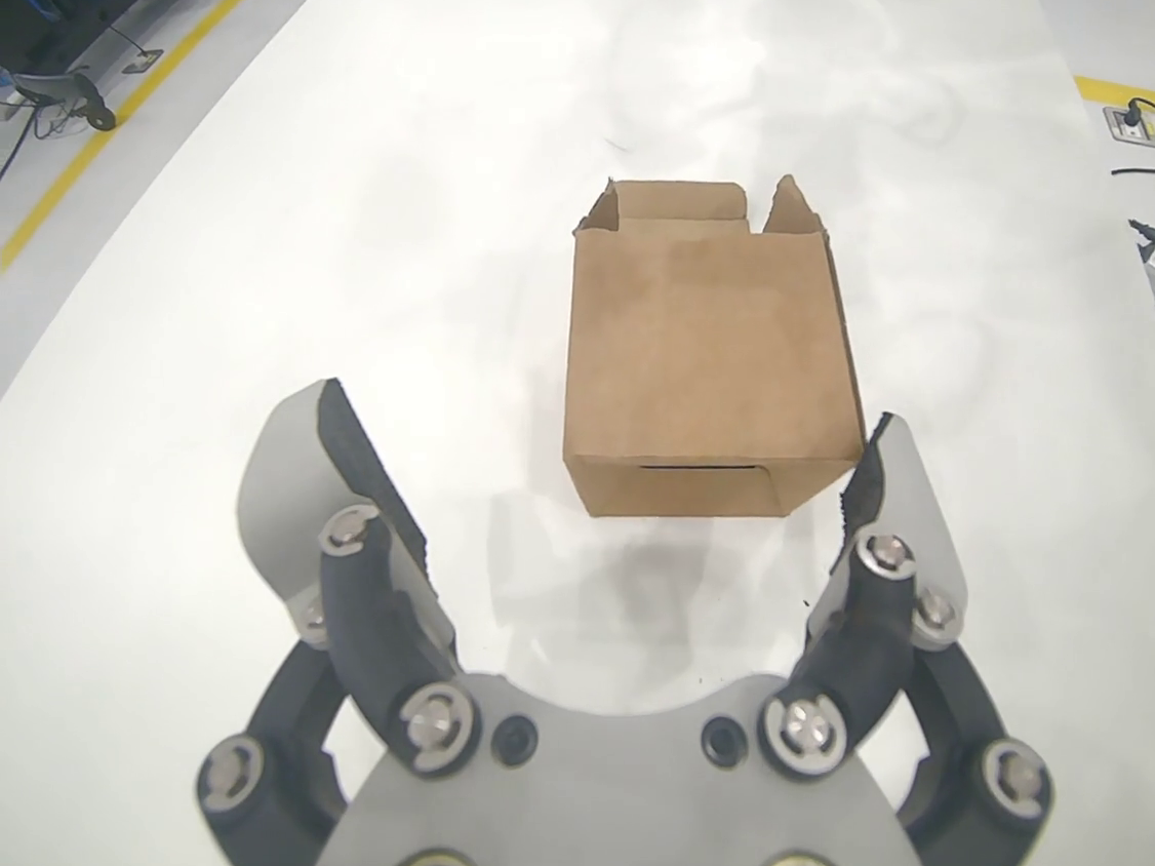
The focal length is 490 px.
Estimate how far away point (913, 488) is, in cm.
9.7
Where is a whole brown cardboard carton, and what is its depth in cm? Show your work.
Location: (709, 365)
Edges: (569, 346), (847, 346)
Apparent size = 847 - 569 = 278 px
True size ~ 7.9 cm
Distance from the camera = focal length * true size / apparent size = 490 * 7.9 / 278 = 13.9 cm
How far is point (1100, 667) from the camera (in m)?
0.171
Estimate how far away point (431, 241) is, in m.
0.266
